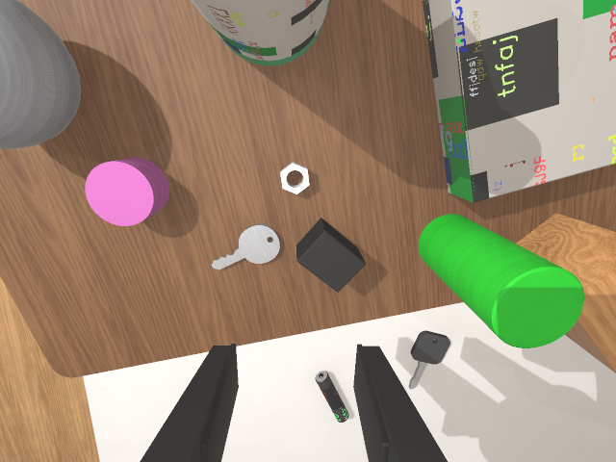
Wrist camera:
How far from the camera would you say the cylinder at [126, 191] is? Report lengths in millimeters. Roughly is fine. 168
Is the spot at pixel [420, 37] right of the gripper or left of it? right
The cylinder at [502, 281] is the target. How far do I shift sideways and vertically to align? Report lengths in millimeters. Roughly is fine. 86 right; 9 up
How far forward is the cylinder at [502, 281], measured from the fingertips along where the gripper points? Report lengths in millimeters. Roughly is fine. 36
